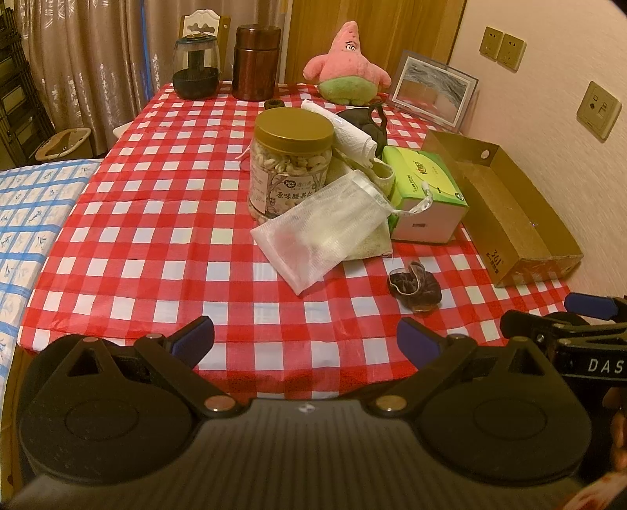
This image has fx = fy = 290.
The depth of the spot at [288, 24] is 617 millimetres.
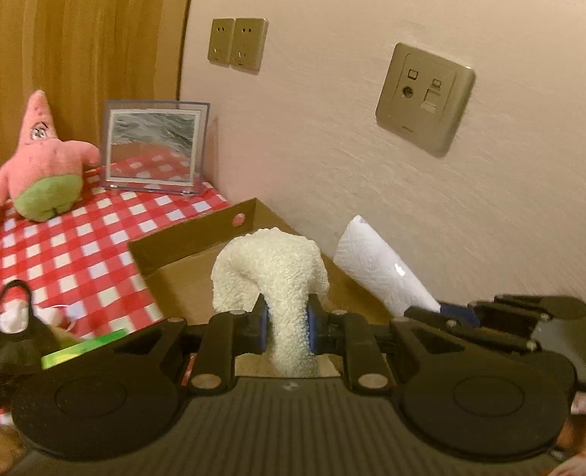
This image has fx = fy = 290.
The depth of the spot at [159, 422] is 45 millimetres.
